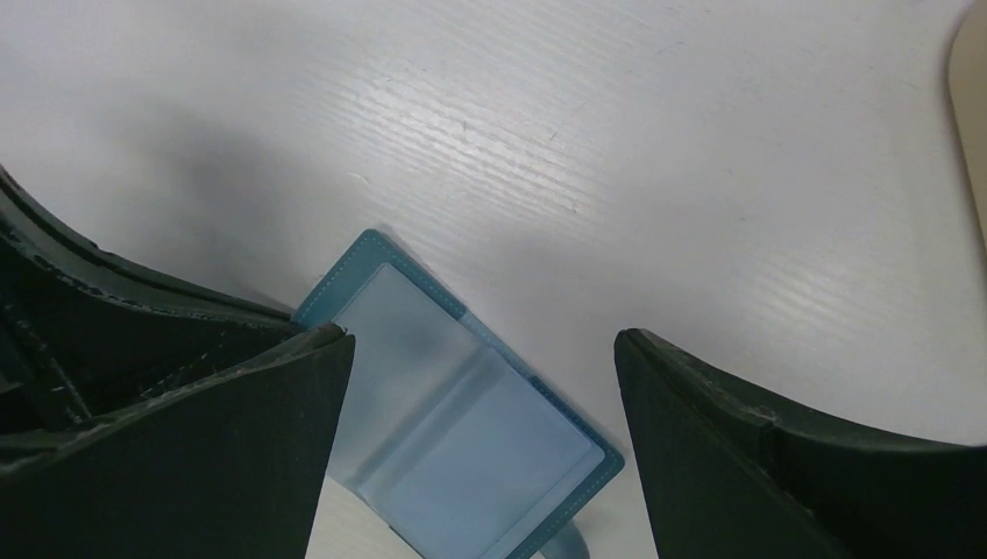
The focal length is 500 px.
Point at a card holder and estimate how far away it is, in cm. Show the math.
Location: (474, 460)
Edge pixels: (358, 495), (501, 341)
Apparent size = sqrt((501 - 358)^2 + (495 - 341)^2) = 210 px
Actual size: about 10.4 cm
Depth = focal length * actual size / apparent size = 500 * 10.4 / 210 = 24.8 cm
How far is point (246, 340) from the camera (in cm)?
20.0
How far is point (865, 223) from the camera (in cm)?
21.7
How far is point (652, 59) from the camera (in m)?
0.22
